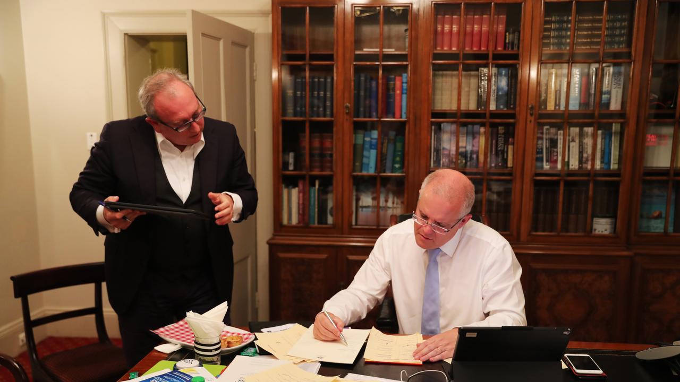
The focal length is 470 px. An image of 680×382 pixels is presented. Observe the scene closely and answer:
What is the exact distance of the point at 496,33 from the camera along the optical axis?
2.77 meters

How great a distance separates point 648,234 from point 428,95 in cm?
154

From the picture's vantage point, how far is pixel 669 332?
277 cm

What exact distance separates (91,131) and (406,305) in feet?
8.32

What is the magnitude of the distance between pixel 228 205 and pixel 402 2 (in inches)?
67.2

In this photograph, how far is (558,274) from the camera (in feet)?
9.09

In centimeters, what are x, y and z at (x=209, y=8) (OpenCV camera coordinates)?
(-87, -122, 315)

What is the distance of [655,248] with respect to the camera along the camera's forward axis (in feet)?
9.07

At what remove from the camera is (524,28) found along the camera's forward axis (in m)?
2.69

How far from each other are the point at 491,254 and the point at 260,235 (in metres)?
1.98

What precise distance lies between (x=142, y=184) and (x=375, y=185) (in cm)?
154

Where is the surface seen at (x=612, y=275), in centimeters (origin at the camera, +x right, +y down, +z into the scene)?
(159, 49, 274)

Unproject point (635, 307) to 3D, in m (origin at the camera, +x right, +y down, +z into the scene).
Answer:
(1.73, 0.68, 2.76)

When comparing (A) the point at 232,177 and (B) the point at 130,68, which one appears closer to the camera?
(A) the point at 232,177

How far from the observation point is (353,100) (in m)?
2.85

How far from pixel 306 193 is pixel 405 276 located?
1282 millimetres

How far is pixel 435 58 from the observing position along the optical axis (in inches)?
110

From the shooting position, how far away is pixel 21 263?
3.15 meters

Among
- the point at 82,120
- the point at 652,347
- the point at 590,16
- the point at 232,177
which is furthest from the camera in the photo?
the point at 82,120

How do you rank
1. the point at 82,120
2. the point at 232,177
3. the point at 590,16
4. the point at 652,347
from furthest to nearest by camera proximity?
the point at 82,120 > the point at 590,16 > the point at 232,177 > the point at 652,347

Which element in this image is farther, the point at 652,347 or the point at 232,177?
the point at 232,177

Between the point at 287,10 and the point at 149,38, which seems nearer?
the point at 287,10

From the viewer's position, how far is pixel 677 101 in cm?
274
